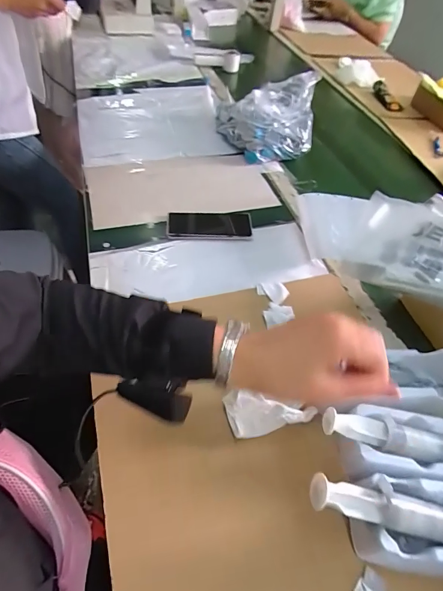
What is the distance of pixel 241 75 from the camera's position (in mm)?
1421

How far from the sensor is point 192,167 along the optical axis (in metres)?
0.83

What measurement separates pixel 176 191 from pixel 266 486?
1.857 feet

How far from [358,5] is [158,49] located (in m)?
1.31

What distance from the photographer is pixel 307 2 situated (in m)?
1.79

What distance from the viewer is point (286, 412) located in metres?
0.41

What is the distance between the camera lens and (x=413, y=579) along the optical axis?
0.35 meters

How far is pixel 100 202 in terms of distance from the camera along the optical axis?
2.394ft

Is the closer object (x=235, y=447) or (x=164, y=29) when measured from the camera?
(x=235, y=447)

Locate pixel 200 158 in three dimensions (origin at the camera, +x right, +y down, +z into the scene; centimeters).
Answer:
(-4.9, -32.6, 85.3)

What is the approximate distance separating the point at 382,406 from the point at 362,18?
2.06 meters

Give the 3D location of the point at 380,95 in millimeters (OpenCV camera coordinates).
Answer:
(530, -668, 1193)

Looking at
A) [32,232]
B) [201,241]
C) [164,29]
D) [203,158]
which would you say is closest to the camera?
[201,241]

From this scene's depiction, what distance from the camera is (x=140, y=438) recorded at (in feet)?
1.34

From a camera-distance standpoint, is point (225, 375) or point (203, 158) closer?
point (225, 375)

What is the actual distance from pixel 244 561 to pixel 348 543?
0.357ft

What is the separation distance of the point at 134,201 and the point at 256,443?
0.52m

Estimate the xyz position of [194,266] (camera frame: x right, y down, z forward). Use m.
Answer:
(-0.047, -0.050, 0.625)

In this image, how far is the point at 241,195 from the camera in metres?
0.75

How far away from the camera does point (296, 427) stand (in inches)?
17.10

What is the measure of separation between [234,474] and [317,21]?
2200mm

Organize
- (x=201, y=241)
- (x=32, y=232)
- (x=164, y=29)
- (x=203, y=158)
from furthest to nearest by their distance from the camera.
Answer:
(x=164, y=29) > (x=32, y=232) > (x=203, y=158) > (x=201, y=241)

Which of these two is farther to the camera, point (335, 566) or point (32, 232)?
point (32, 232)
